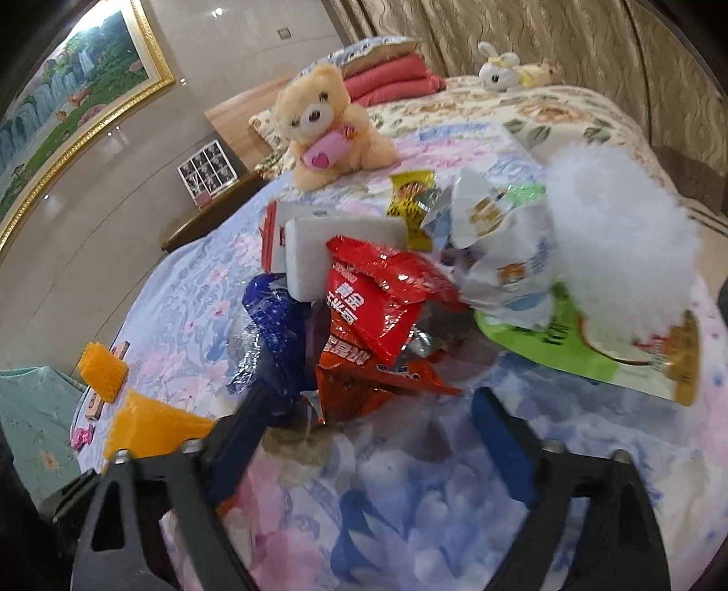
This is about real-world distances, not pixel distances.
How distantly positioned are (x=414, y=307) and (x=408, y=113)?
77.0cm

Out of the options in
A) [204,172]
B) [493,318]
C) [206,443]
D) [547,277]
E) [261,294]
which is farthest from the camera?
[204,172]

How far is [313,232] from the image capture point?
15.6 centimetres

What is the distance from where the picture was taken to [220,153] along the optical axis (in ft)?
3.381

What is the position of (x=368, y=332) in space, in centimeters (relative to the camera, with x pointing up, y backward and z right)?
(-0.9, -12.2, -0.1)

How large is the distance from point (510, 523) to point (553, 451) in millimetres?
48

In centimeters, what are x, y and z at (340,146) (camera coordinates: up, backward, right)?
(24.6, -36.2, -4.5)

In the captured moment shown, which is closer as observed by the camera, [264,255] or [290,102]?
[264,255]

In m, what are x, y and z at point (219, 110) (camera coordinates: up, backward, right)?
(1.027, -0.996, -0.765)

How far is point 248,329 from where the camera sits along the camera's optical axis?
0.152 m

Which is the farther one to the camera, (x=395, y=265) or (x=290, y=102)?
(x=290, y=102)

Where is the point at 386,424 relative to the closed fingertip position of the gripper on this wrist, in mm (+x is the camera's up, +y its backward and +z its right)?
(-20, -5, 7)

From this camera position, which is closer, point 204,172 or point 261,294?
point 261,294

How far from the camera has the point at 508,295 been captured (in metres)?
0.096

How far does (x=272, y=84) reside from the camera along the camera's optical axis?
3.713 ft

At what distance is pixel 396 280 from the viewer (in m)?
0.131

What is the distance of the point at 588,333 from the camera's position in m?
0.095

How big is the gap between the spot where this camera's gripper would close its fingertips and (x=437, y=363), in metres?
0.041

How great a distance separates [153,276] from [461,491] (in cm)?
65.0

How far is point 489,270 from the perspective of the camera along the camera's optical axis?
0.295 feet

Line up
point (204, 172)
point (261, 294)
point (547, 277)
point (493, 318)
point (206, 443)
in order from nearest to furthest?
point (206, 443) < point (547, 277) < point (493, 318) < point (261, 294) < point (204, 172)

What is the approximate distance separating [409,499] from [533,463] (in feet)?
0.217

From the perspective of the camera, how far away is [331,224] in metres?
0.159

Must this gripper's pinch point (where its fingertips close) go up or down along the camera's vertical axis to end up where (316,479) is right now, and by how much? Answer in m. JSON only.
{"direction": "down", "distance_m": 0.050}

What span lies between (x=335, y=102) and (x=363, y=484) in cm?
44.7

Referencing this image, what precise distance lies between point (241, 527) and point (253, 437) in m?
0.083

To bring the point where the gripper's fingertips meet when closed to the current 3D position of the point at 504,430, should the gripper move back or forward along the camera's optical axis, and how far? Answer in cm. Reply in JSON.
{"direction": "back", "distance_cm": 5.1}
